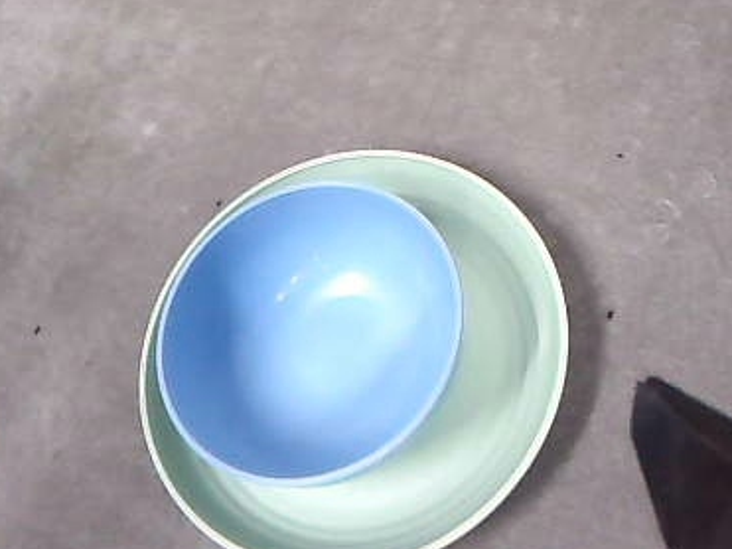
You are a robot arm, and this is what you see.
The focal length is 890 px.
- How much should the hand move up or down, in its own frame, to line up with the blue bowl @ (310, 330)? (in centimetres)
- The gripper should go 15 centimetres down.
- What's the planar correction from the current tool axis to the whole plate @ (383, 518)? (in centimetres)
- It's 3 centimetres right and 19 centimetres down.
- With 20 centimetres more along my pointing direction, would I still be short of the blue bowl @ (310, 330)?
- yes
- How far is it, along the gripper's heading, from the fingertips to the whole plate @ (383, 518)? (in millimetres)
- About 199 millimetres along the axis.
